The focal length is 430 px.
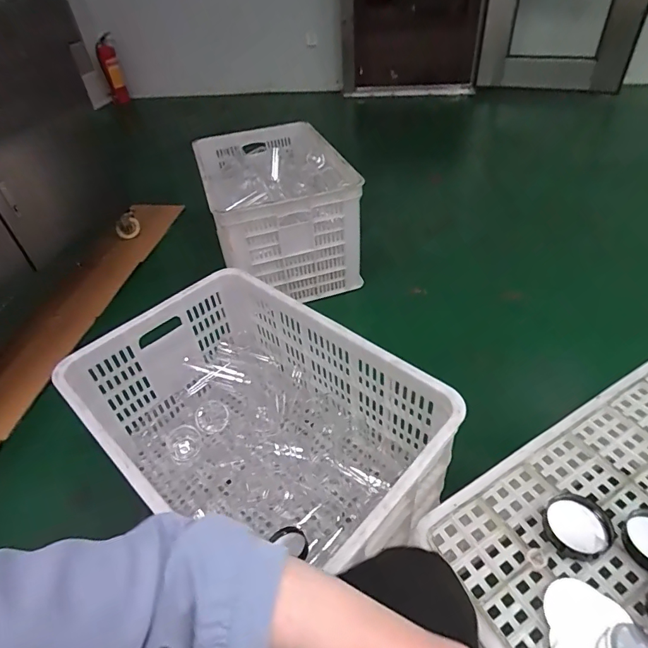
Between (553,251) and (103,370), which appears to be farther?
(553,251)

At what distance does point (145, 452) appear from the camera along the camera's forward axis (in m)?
0.927

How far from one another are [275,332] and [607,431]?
629 mm

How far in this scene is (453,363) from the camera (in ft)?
7.218

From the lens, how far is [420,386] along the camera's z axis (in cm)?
69.9

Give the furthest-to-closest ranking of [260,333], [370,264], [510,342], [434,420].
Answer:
[510,342]
[370,264]
[260,333]
[434,420]

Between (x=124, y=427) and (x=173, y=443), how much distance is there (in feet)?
0.356

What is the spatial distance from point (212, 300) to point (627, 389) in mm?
753

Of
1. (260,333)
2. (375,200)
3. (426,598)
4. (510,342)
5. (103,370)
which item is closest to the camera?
(426,598)

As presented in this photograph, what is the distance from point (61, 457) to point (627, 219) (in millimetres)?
2291

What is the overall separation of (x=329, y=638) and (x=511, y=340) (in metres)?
1.997

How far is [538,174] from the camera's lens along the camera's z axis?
1989 millimetres

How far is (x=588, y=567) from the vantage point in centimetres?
44.8

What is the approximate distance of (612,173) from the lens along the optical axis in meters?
1.924

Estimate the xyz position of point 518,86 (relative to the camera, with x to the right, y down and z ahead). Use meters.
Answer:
(1.042, -1.276, 2.311)

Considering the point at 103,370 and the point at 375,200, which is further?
the point at 375,200

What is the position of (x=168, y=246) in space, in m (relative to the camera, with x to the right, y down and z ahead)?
(-0.556, -0.280, 1.545)

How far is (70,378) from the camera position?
0.765 meters

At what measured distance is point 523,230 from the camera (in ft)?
6.518

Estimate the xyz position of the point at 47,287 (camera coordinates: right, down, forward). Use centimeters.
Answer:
(-76.5, -10.1, 119.2)

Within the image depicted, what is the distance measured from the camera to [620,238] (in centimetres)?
191.2

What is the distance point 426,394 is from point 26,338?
1.035 meters
